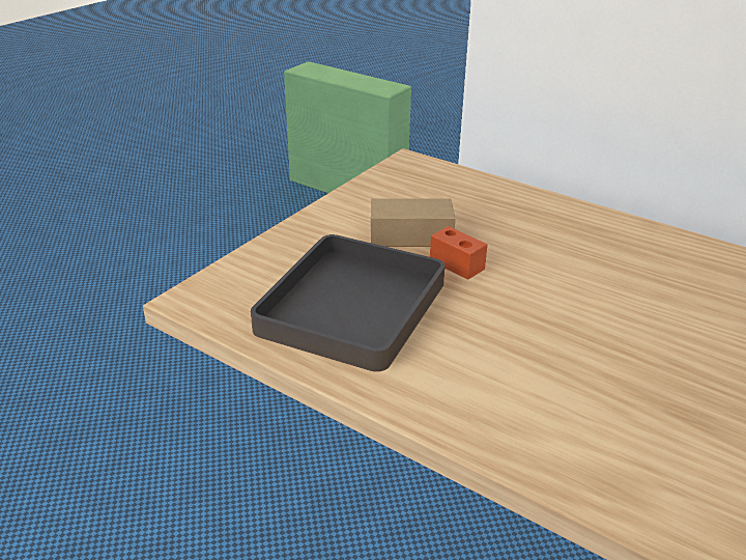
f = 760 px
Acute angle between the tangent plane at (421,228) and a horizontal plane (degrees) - 90 degrees
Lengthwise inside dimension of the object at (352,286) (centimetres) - 19 centimeters
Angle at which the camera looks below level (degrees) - 33 degrees
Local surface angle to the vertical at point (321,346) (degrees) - 0 degrees
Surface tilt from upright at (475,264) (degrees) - 0 degrees
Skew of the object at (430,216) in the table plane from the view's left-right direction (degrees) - 1 degree
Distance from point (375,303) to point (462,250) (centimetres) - 14 centimeters
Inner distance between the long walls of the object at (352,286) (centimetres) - 16 centimeters
